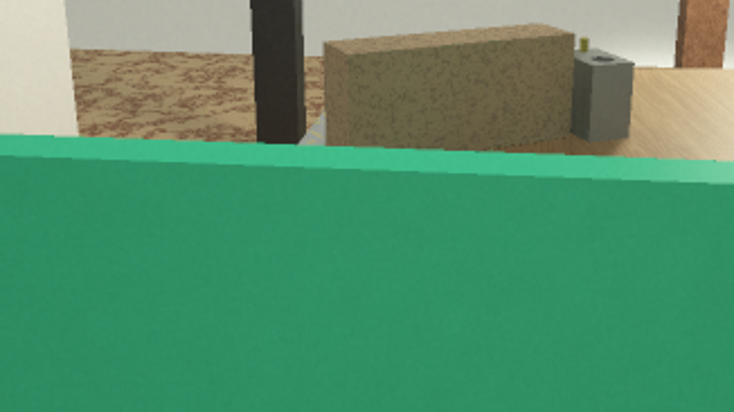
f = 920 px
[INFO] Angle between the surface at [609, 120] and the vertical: 0 deg
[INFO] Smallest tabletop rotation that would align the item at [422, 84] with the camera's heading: 67 deg
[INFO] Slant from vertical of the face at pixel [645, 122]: 90 deg
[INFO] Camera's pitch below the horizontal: 22 deg
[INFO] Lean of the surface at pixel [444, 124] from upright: 0 deg
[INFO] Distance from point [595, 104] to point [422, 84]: 17.9 centimetres
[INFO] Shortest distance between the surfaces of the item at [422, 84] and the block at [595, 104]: 0.9 centimetres
